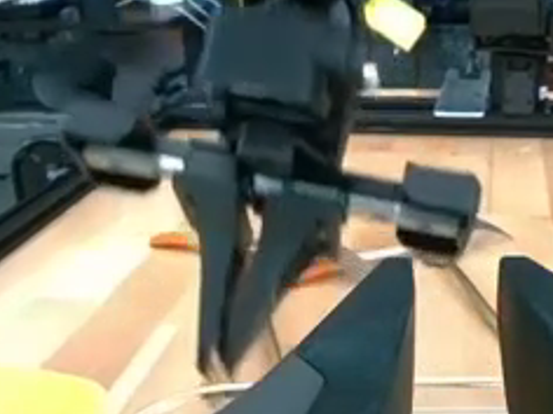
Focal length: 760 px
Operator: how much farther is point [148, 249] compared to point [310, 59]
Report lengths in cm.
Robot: 26.9cm.
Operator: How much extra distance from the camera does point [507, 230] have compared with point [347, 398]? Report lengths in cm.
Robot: 47.0cm.
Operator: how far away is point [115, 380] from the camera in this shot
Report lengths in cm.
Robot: 41.9cm.
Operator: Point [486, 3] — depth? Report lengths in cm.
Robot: 66.9cm.
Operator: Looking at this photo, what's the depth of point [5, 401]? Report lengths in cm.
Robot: 31.7cm.
